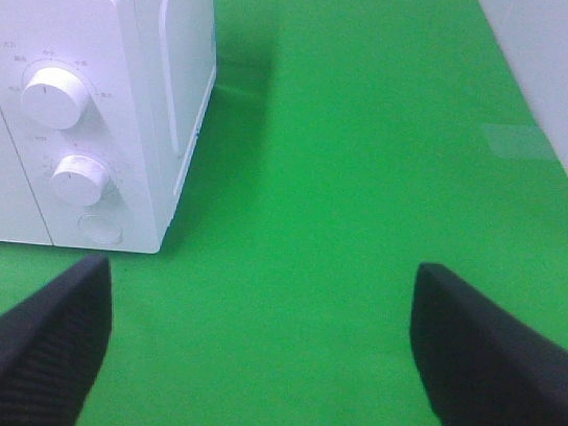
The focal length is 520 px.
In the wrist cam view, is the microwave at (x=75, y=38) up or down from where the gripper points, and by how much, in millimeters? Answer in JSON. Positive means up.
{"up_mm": 29}
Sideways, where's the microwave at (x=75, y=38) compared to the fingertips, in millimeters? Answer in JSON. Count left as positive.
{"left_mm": 107}
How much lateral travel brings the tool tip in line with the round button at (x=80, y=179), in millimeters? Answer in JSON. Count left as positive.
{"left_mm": 124}
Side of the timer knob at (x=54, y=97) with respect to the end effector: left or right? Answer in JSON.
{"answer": "left"}
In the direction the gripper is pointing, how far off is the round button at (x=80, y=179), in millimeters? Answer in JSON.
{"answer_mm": 234}
